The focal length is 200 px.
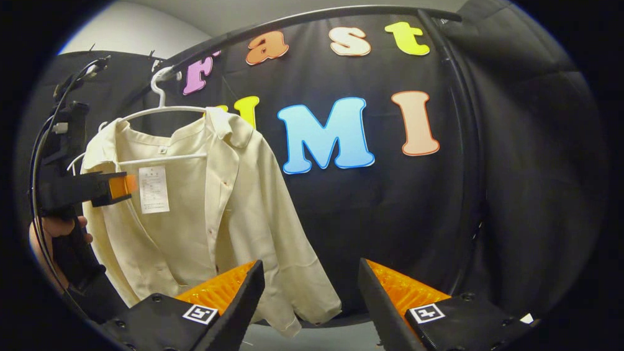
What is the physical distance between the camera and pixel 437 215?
74.5cm

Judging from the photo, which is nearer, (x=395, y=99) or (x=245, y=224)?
(x=245, y=224)

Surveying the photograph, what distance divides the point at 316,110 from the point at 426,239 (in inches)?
31.97

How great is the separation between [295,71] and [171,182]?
2.374ft

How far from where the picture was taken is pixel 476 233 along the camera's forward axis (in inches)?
26.54

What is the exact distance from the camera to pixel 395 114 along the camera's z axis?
2.323 ft

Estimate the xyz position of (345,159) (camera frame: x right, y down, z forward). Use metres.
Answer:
(0.128, -0.069, 0.750)

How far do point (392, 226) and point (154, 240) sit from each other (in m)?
0.83

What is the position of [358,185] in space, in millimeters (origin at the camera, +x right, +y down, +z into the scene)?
(184, 45, 767)

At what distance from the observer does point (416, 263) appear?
80.9 cm

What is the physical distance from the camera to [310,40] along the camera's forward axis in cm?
70.9

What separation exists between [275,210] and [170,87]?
113.9 cm

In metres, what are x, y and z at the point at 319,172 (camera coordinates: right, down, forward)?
(0.029, -0.015, 0.777)

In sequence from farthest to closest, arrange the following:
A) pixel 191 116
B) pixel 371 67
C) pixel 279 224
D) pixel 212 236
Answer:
1. pixel 191 116
2. pixel 371 67
3. pixel 279 224
4. pixel 212 236

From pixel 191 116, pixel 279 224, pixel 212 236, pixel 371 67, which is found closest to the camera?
pixel 212 236

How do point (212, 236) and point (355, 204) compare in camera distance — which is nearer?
point (212, 236)

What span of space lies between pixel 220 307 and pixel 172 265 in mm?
339

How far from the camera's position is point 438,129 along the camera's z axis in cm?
68.6

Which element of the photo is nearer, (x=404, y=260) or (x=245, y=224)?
(x=245, y=224)

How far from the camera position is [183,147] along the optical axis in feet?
0.95

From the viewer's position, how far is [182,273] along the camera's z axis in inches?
11.51

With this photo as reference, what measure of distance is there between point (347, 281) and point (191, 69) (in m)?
1.55

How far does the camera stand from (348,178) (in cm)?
76.6
